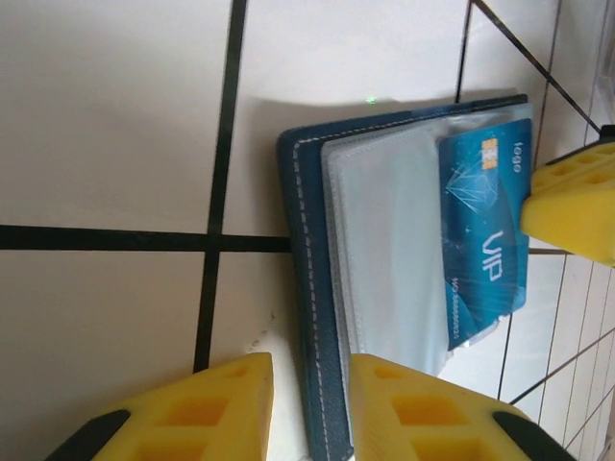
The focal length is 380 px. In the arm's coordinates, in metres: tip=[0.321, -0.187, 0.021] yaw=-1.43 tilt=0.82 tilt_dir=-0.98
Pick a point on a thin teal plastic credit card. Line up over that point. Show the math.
Thin teal plastic credit card: pixel (485, 163)
Going straight down, the gripper lands at: (279, 354)
Gap right in the image ≈ 0.085 m
Gap up in the image ≈ 0.054 m
Image right, in the arm's axes = (cos(yaw), sin(yaw)) = (cos(-1.43), sin(-1.43)) = (0.140, -0.990)
Image up, in the arm's axes = (-sin(yaw), cos(yaw)) = (0.990, 0.140)
Move = gap right × image right + gap up × image up = 0.085 × (0.140, -0.990) + 0.054 × (0.990, 0.140) = (0.065, -0.077) m
Goal = tip + move = (0.321, -0.187) + (0.065, -0.077) = (0.386, -0.264) m
Length of the move = √(0.065² + (-0.077)²) = 0.101 m
Already lined up (within 0.02 m)? 0.101 ≥ 0.02, so no
